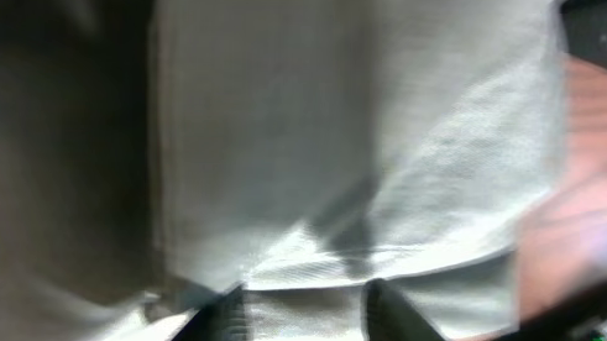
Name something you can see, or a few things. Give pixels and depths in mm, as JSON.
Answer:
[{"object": "pale hem", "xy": [402, 183], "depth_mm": 134}]

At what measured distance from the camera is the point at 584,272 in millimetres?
339

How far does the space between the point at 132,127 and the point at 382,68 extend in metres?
0.067

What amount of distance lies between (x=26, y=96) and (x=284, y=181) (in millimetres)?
63

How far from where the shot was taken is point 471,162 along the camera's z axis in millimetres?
149

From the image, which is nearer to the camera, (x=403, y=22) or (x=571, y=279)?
(x=403, y=22)

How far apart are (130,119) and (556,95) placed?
15.1 cm

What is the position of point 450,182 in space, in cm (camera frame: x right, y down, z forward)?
(5.4, 0.4, 14.7)

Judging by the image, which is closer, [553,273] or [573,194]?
[573,194]

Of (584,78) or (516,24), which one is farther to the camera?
(584,78)

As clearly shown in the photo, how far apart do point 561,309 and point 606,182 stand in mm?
207

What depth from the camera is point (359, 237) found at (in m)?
0.134

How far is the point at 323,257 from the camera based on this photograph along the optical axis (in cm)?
13.3

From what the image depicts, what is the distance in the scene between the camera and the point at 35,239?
0.094 m

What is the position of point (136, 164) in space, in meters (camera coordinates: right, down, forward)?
(-0.040, -0.001, 0.096)

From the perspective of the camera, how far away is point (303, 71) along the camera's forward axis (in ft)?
0.327

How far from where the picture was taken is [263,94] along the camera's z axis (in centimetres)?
9.8

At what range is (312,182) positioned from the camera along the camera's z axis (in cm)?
11.8
